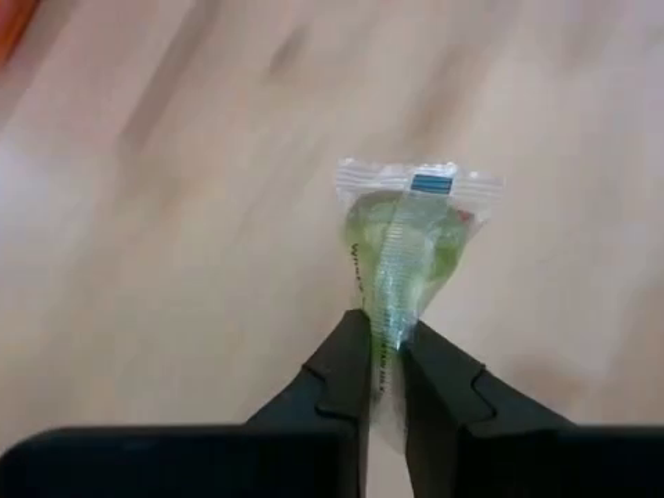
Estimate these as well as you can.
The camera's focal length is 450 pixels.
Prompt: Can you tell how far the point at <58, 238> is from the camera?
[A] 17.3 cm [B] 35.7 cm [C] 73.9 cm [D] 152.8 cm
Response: A

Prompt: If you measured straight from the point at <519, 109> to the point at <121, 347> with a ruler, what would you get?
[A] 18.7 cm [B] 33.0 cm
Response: A

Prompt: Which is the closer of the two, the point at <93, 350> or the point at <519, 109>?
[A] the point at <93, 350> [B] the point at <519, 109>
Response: A

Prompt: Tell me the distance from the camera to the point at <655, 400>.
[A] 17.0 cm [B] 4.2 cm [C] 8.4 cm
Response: A

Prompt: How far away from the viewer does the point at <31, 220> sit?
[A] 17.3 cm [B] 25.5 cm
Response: A

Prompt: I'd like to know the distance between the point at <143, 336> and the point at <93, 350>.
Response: 1.8 cm

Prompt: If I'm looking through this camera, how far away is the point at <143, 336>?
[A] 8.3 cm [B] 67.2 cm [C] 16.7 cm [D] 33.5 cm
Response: C

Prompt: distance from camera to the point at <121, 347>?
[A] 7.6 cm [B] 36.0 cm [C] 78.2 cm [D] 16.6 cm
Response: D

